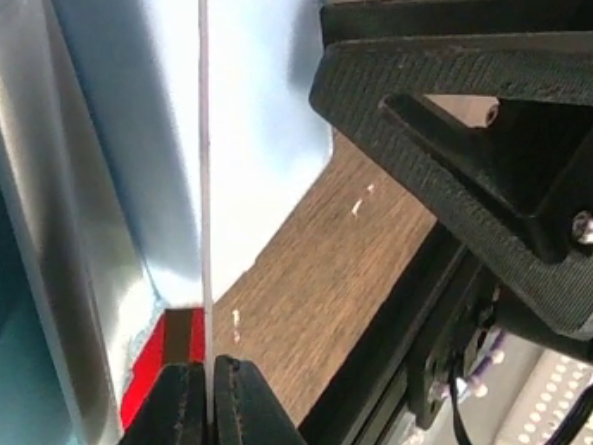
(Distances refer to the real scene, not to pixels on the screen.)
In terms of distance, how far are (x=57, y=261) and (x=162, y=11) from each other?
4.3 cm

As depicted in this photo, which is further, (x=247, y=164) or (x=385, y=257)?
(x=385, y=257)

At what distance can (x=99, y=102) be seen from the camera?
110mm

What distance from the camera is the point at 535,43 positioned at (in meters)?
0.136

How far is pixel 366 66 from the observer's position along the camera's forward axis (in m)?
0.144

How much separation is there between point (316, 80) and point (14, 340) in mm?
82

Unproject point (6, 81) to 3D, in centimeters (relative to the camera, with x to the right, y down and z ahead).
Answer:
(-3.9, -1.9, 8.5)

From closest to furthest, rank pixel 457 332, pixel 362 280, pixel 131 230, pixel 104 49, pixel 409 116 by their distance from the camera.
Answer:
pixel 104 49, pixel 131 230, pixel 409 116, pixel 362 280, pixel 457 332

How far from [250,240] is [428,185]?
4.1cm

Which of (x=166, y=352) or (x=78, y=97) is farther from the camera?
(x=166, y=352)

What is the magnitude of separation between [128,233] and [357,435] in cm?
22.6

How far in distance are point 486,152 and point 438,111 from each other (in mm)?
16

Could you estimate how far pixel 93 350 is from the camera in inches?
4.64

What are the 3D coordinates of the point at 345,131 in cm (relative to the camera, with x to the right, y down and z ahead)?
(1.1, -2.0, 15.2)

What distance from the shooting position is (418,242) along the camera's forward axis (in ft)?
1.036

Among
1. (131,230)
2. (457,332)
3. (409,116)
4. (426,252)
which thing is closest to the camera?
(131,230)

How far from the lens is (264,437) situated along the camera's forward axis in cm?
7.1

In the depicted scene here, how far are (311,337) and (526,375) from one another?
1.747 ft

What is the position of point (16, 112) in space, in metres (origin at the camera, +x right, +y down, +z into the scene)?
(-0.038, -0.015, 0.088)

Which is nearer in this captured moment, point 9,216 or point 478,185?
point 9,216

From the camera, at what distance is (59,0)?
9.7 cm

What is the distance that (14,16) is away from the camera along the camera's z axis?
84mm

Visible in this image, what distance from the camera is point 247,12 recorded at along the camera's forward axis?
12.8 centimetres
